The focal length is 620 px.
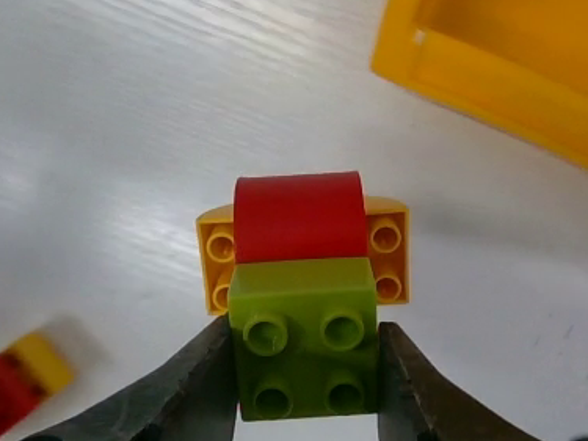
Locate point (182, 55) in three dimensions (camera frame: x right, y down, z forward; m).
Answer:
(-0.046, -0.068, 0.265)

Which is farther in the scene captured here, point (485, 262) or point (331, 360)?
point (485, 262)

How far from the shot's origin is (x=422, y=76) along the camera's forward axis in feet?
0.692

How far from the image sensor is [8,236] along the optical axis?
0.976 feet

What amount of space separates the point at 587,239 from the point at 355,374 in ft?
0.521

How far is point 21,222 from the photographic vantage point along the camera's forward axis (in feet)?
0.966

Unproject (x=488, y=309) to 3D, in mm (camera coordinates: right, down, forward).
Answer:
(84, 39, 261)

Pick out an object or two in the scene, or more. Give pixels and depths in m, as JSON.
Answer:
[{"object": "yellow brick", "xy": [220, 259], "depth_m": 0.168}, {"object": "lime green brick", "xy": [308, 338], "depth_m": 0.132}]

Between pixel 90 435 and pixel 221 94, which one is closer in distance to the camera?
pixel 90 435

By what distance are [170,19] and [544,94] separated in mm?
153

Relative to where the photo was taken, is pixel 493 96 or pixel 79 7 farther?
pixel 79 7

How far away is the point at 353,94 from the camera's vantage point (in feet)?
0.834

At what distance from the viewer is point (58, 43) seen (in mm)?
274

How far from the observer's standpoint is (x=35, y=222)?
29.3 centimetres

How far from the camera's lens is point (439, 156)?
0.828 ft

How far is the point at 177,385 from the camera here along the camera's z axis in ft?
0.326

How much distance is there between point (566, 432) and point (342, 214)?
0.616 ft

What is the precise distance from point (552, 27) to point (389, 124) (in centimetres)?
7.2
